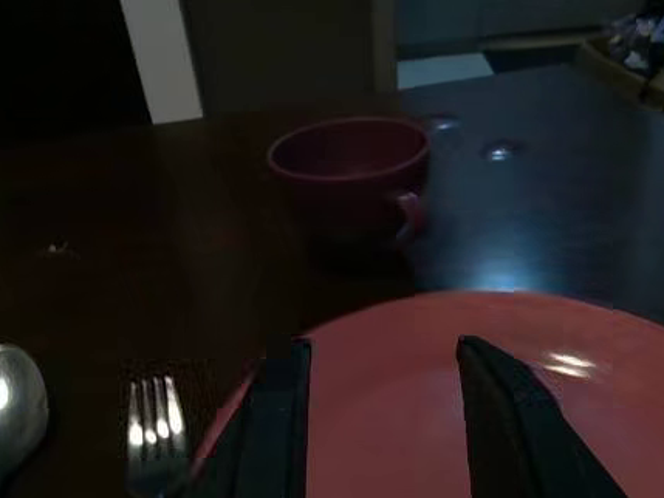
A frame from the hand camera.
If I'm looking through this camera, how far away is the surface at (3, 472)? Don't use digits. twenty-eight centimetres
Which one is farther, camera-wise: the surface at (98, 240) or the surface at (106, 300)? the surface at (98, 240)
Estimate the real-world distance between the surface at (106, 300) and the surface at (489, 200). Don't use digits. twenty-eight centimetres
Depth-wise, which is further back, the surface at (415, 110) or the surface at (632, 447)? the surface at (415, 110)
